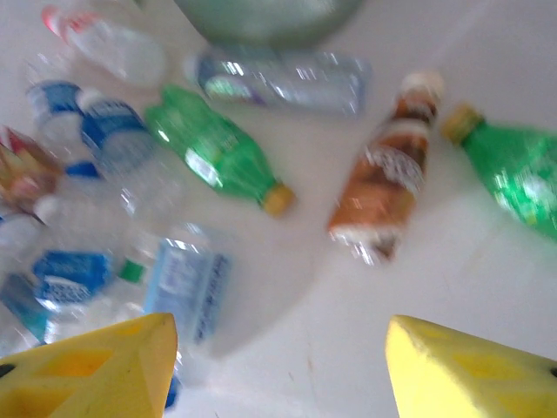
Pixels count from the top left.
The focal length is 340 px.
- If this picture were projected onto a screen, which side would the green bottle seen at (x=513, y=160) be on for the audience in front: left or right?
- Right
- An arrow in the image starts at the white cap seen at (x=190, y=63) and ends at the brown Nescafe bottle seen at (x=368, y=221). Ignoring vertical movement, which way does it point, left or right?
- Right
- A bar sliding in from the left side of the image would reach which one last, the white cap seen at (x=190, y=63) or the green bottle seen at (x=513, y=160)?
- The green bottle
- If a detector's box slid from the yellow cap seen at (x=457, y=126) onto the brown Nescafe bottle seen at (x=368, y=221) by mistake, did it slide left or right?
- Left
- After mirroring the image top-to-bottom, is the yellow cap seen at (x=457, y=126) on the right or left side?
- Right
